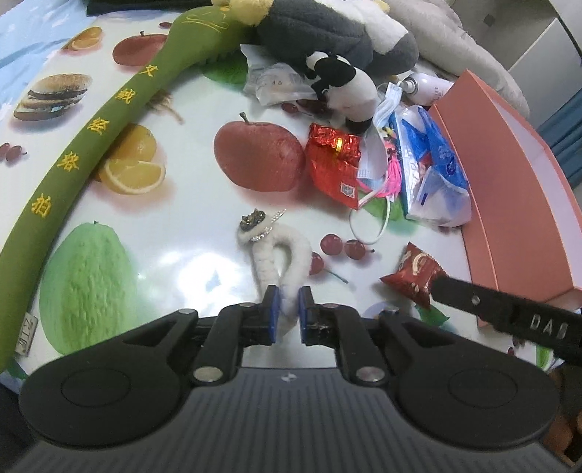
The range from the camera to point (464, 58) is 0.500 meters.
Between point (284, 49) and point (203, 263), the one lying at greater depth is point (284, 49).
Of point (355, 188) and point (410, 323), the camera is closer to point (410, 323).
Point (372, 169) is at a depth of 0.254 meters.
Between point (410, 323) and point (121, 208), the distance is 0.189 meters.
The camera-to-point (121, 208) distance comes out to 0.170 meters.
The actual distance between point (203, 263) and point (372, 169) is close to 0.178 meters.
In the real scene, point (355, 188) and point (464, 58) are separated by 0.632 meters, point to point.
